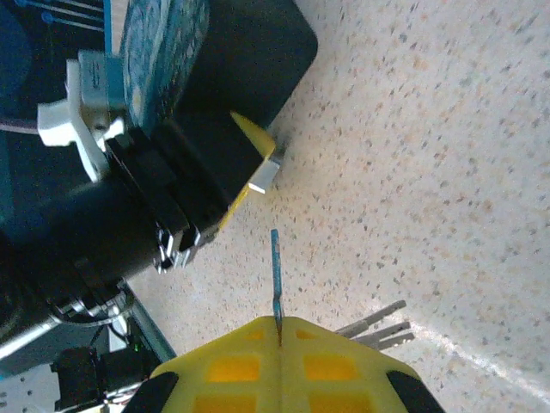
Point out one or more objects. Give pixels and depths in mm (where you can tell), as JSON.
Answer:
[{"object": "key", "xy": [275, 262]}, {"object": "small silvery padlock", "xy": [265, 175], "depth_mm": 234}, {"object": "box", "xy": [163, 44], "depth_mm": 201}]

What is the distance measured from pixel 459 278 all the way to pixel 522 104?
74 mm

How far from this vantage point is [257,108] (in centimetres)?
21.7

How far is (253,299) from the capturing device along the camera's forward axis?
0.283 metres

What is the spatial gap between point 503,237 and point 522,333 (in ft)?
0.123

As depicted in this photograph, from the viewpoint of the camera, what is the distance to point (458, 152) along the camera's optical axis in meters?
0.143

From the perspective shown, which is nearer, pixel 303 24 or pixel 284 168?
pixel 303 24

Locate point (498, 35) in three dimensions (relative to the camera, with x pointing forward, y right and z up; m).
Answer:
(0.129, 0.086, 0.067)

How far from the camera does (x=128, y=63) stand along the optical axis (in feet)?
0.858

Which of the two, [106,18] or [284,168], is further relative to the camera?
[106,18]

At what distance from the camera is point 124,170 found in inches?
6.50

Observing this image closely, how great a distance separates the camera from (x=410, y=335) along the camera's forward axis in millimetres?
165

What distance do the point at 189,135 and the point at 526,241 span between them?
0.161 meters

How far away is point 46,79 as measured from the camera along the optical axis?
648mm

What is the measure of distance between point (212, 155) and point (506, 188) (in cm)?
13.7

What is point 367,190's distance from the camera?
0.182 m

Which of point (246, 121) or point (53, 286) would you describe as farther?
point (246, 121)

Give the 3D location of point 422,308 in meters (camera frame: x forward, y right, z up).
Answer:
(0.161, 0.070, -0.047)
